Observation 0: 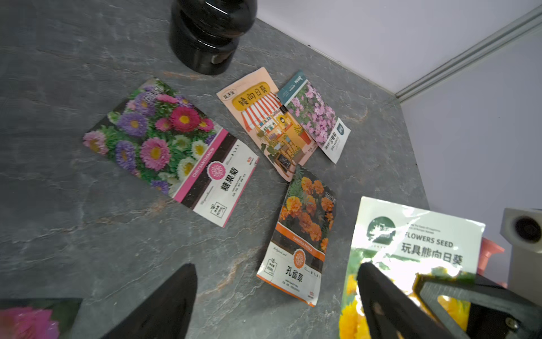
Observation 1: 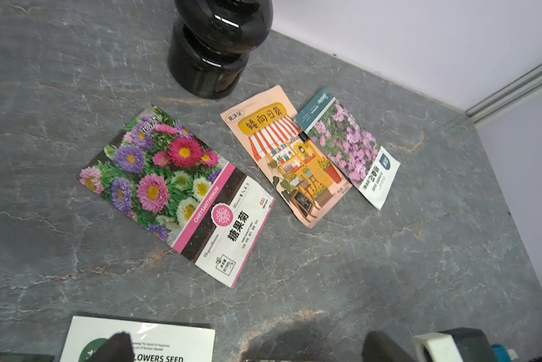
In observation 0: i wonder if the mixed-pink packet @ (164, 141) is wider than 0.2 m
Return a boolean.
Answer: False
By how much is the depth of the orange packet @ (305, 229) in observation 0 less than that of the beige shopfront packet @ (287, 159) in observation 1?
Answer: 0.048 m
